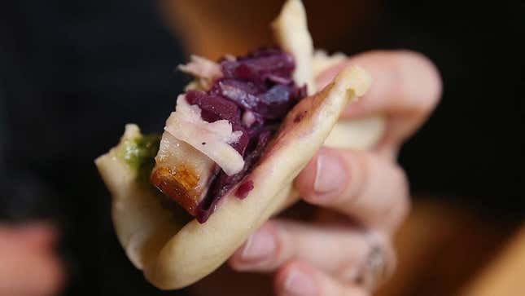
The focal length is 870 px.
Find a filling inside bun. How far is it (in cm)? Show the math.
Location: (224, 126)
Edge pixels: (172, 200), (276, 48)
Size in the image = sqrt((276 - 172)^2 + (200 - 48)^2) = 184 px
Physical size: about 5.3 cm
Distance = focal length * physical size / size in the image = 870 * 5.3 / 184 = 25.1 cm
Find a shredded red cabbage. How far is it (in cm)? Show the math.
Location: (242, 97)
Edge pixels: (204, 221), (273, 48)
Size in the image = sqrt((273 - 204)^2 + (221 - 48)^2) = 186 px
Physical size: about 5.6 cm
Distance = focal length * physical size / size in the image = 870 * 5.6 / 186 = 26.2 cm
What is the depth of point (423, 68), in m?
0.374
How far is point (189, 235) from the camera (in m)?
0.255
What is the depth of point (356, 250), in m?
0.388
